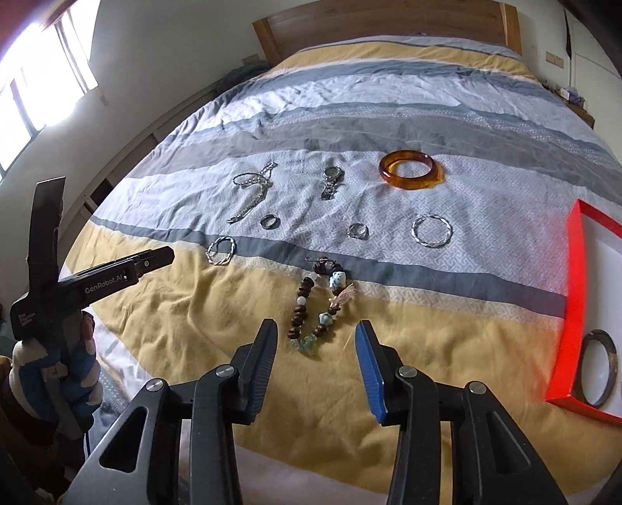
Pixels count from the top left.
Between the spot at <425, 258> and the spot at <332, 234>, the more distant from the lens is the spot at <332, 234>.
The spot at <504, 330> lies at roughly 5.5 inches from the camera.
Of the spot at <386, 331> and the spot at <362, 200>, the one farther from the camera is the spot at <362, 200>.
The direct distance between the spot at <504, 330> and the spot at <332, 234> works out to 7.2 inches.
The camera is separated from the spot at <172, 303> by 9.5 inches.
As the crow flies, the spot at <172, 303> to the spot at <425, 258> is 10.7 inches.
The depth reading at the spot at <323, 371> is 6.6 inches.
